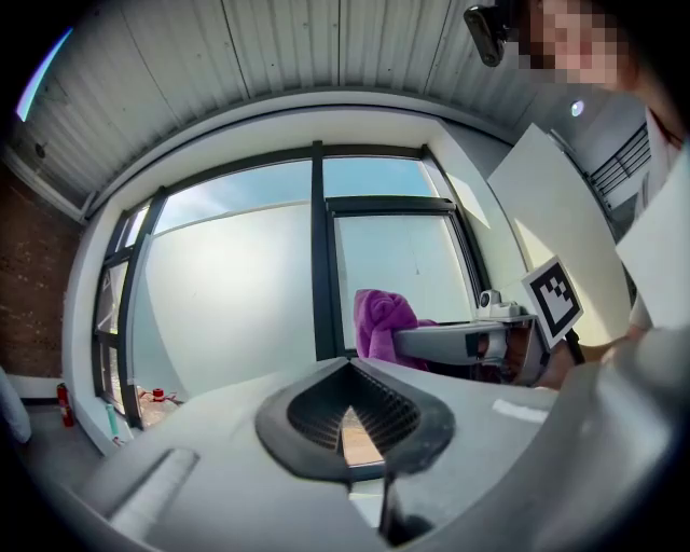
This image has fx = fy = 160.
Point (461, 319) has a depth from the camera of 79.6 centimeters.
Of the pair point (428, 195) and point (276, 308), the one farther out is point (428, 195).
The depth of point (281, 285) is 76.6 centimeters.
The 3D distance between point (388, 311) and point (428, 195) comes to 122.6 centimeters.
